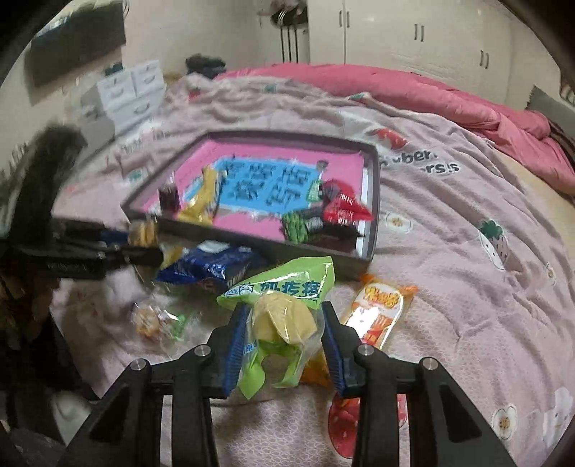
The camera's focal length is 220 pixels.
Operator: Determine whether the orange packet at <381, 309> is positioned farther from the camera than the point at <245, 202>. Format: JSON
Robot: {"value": false}
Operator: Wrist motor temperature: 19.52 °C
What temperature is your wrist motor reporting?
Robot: 19.52 °C
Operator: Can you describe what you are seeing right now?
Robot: A two-fingered black gripper is at a green and white packet on a patterned bedspread, with other colourful packets around and inside an open box.
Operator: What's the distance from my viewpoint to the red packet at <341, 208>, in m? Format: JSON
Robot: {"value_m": 0.164}
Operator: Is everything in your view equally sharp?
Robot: No, the middle of the scene is fairly sharp, but the dark object at the left edge is blurred.
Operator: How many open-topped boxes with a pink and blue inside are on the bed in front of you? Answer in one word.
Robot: One
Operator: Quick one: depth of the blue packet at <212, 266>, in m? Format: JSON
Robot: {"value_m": 0.158}
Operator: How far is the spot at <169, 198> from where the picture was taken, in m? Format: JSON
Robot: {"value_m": 0.234}
